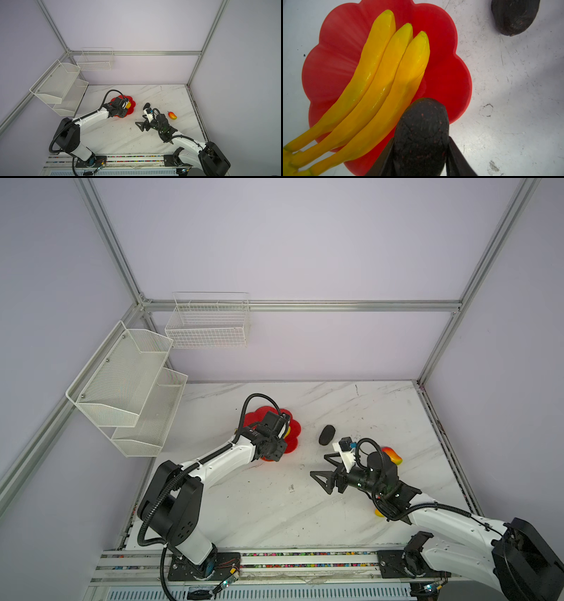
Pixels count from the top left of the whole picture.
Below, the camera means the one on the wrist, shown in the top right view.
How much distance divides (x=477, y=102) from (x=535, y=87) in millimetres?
91

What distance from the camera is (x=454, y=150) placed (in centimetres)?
6.6

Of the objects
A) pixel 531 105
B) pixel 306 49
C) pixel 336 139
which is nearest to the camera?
pixel 336 139

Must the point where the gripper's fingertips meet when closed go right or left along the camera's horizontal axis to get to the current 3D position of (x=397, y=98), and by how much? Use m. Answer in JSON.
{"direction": "left", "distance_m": 0.032}

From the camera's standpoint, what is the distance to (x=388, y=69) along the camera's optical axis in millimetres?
140

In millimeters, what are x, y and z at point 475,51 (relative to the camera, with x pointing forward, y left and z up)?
(174, -96, 58)

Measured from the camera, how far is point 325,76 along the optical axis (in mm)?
169

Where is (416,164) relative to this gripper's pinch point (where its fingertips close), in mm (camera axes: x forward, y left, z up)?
(-28, 3, 2)

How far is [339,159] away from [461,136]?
0.586ft

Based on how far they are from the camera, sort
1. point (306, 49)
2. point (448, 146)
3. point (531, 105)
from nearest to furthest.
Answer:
point (448, 146) < point (531, 105) < point (306, 49)

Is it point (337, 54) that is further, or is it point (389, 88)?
point (337, 54)

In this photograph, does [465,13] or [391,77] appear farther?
[465,13]

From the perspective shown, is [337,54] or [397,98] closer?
[397,98]

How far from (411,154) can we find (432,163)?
1.5 cm

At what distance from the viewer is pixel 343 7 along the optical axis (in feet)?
0.498

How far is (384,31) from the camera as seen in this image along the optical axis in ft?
0.436

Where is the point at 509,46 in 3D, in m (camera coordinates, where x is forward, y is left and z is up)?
(0.167, -0.151, 0.064)

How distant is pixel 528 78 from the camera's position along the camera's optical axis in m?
0.161

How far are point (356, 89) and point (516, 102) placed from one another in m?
0.255

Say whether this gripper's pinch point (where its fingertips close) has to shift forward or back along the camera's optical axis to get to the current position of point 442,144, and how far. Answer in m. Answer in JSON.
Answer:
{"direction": "back", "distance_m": 0.024}

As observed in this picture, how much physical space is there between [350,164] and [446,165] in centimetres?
15.3

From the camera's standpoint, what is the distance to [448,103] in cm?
14.0

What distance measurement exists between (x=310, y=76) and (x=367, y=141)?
0.139m

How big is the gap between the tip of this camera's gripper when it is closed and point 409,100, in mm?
62

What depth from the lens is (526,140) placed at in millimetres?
157

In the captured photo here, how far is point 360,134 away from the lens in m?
0.134

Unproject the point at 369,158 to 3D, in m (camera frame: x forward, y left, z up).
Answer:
(0.148, 0.078, -0.101)
